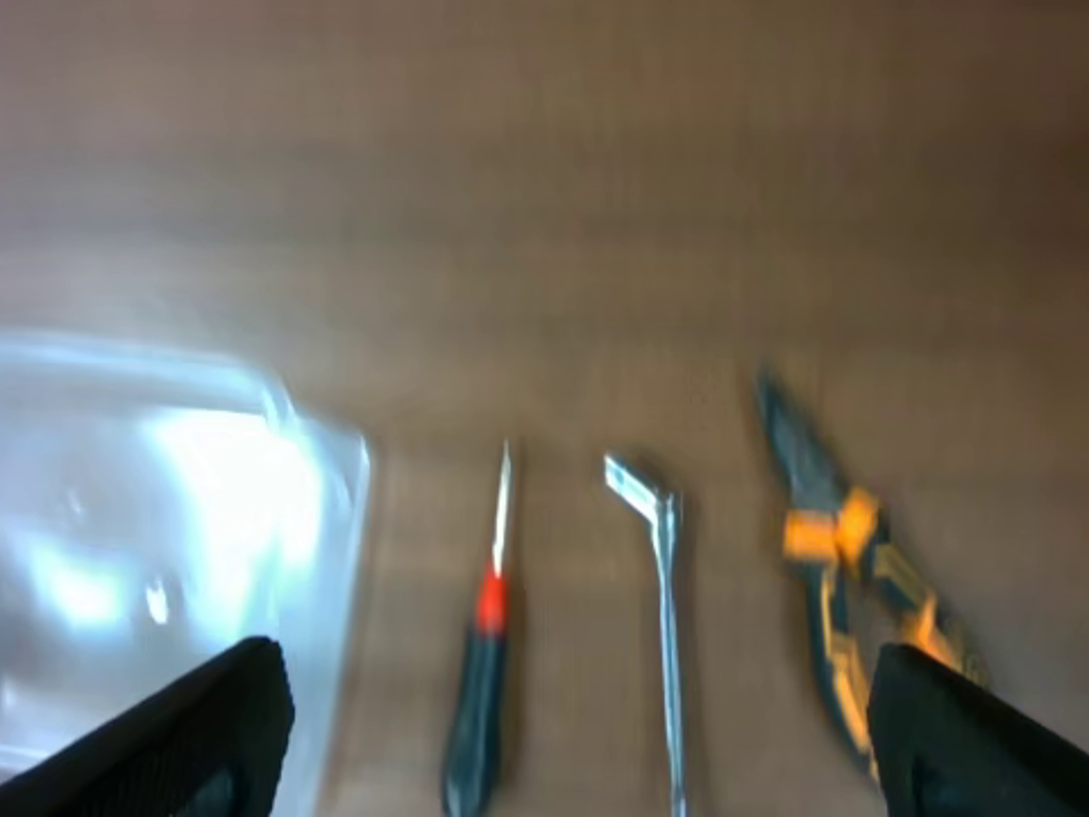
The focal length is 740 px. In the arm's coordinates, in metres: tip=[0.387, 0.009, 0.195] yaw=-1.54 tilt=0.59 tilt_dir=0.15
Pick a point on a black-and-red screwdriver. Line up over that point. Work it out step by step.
Black-and-red screwdriver: pixel (475, 745)
Going straight down, the gripper lands at: (623, 571)
Gap right in the picture ~ -0.058 m
Gap up in the picture ~ -0.066 m
Picture right, in the arm's axes = (cos(yaw), sin(yaw)) = (cos(-1.54), sin(-1.54)) = (0.031, -1.000)
Picture up, in the arm's axes = (-sin(yaw), cos(yaw)) = (1.000, 0.031)
Move = gap right * picture right + gap up * picture up = -0.058 * (0.031, -1.000) + (-0.066) * (1.000, 0.031) = (-0.068, 0.056) m
Target = tip + move = (0.387, 0.009) + (-0.068, 0.056) = (0.319, 0.065) m
Length of the move = sqrt((-0.068)**2 + 0.056**2) = 0.088 m
Lined up before moving (within 0.02 m)? 0.088 >= 0.02, so no
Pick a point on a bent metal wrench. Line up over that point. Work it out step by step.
Bent metal wrench: pixel (649, 500)
Going straight down, the gripper lands at: (623, 571)
Gap right in the picture ~ 0.011 m
Gap up in the picture ~ 0.030 m
Picture right, in the arm's axes = (cos(yaw), sin(yaw)) = (cos(-1.54), sin(-1.54)) = (0.031, -1.000)
Picture up, in the arm's axes = (-sin(yaw), cos(yaw)) = (1.000, 0.031)
Move = gap right * picture right + gap up * picture up = 0.011 * (0.031, -1.000) + 0.030 * (1.000, 0.031) = (0.030, -0.010) m
Target = tip + move = (0.387, 0.009) + (0.030, -0.010) = (0.417, -0.001) m
Length of the move = sqrt(0.030**2 + (-0.010)**2) = 0.032 m
Lined up before moving (within 0.02 m)? 0.032 >= 0.02, so no
